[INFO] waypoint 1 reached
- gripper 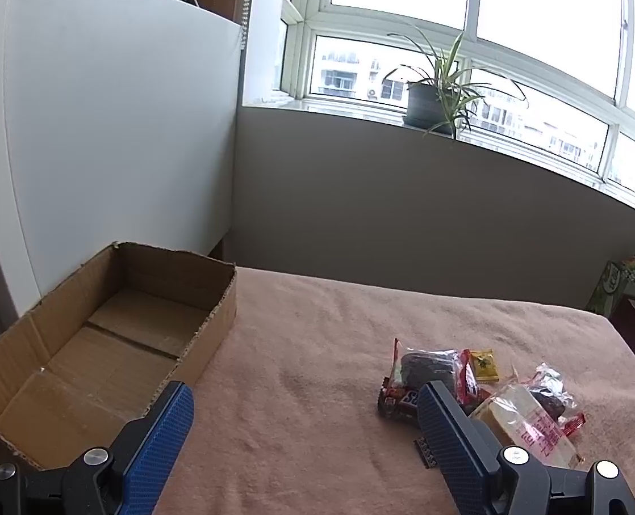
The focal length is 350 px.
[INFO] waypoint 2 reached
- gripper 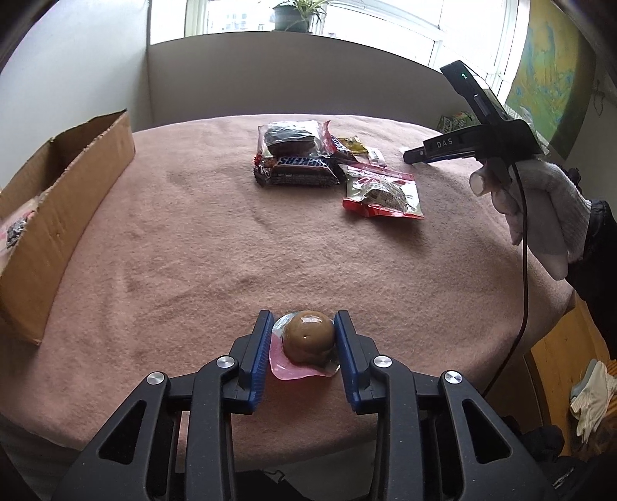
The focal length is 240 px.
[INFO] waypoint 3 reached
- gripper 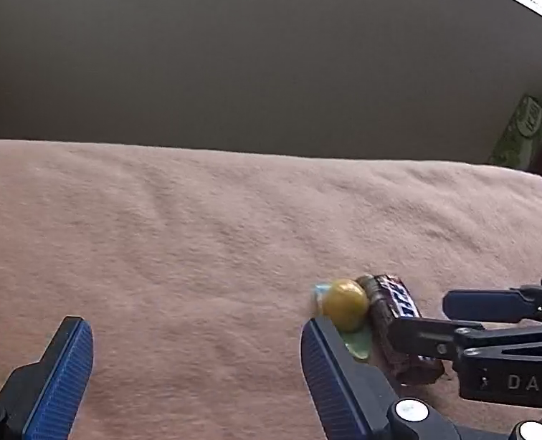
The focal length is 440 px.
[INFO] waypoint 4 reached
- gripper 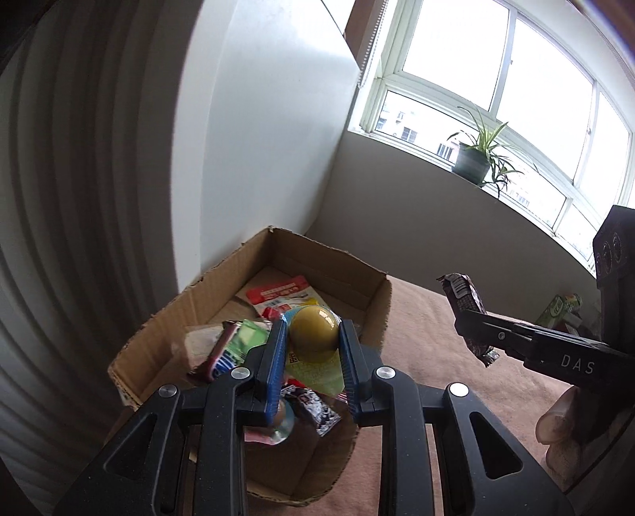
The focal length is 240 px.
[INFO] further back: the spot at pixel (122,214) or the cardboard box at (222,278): the cardboard box at (222,278)
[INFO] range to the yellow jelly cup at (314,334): 11 cm
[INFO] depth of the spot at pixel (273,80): 20 cm
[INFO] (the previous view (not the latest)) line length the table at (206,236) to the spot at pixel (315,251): 7 cm
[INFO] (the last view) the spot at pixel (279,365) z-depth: 9 cm
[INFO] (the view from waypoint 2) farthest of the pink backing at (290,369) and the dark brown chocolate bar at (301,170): the dark brown chocolate bar
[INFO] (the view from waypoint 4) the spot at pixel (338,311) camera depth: 30 cm
